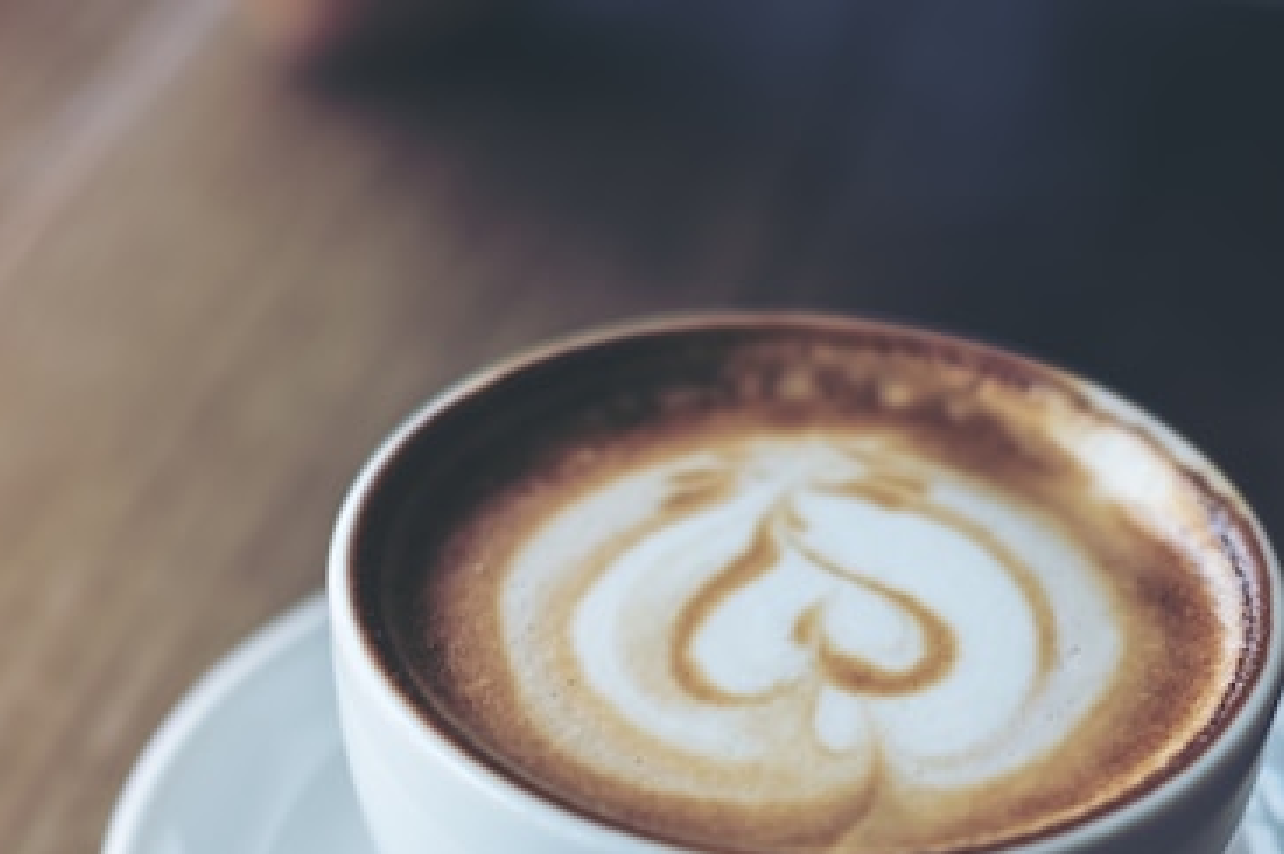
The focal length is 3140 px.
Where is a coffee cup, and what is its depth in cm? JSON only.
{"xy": [799, 708], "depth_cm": 35.9}
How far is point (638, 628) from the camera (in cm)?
37.2
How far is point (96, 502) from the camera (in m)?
0.49
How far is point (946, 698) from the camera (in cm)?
36.1
